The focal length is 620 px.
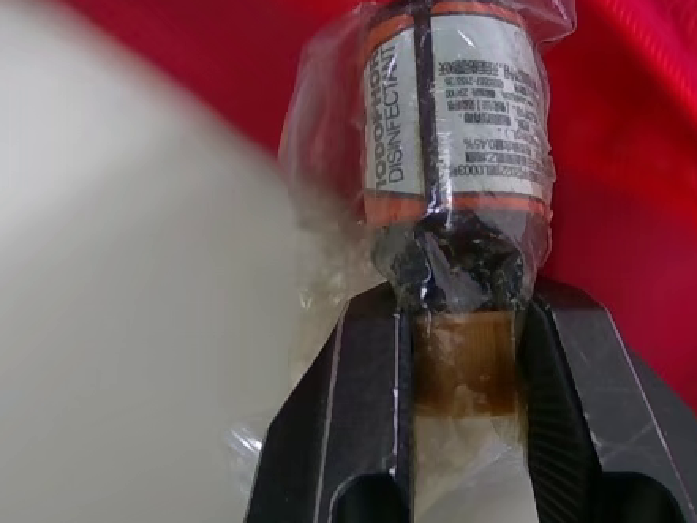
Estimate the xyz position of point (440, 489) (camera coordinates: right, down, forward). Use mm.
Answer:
(14, 35, 94)

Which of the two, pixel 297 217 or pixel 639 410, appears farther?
pixel 297 217

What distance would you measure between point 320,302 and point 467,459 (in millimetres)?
37

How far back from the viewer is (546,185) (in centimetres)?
8.5

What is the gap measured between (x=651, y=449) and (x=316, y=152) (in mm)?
74

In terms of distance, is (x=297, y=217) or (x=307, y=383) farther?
(x=297, y=217)

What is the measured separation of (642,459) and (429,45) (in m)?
0.057

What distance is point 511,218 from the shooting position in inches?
3.03

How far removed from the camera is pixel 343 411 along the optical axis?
0.064 metres

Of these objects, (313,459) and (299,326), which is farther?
(299,326)

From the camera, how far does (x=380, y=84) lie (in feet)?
0.280

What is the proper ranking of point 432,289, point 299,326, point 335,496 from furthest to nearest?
point 299,326, point 432,289, point 335,496

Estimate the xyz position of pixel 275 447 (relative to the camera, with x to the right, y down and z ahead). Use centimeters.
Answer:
(-0.7, 1.9, 6.3)

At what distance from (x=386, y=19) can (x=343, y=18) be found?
0.024 metres

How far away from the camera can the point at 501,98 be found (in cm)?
8.1

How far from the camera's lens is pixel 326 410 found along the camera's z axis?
6.5cm

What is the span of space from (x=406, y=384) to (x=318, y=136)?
57mm

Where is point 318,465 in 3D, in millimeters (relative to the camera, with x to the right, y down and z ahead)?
(-3, 20, 60)

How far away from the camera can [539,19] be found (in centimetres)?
9.6

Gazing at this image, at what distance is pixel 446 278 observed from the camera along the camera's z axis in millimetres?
77

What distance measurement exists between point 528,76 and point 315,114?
0.040 metres

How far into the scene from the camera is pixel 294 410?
0.219ft

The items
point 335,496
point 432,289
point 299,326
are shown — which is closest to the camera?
point 335,496
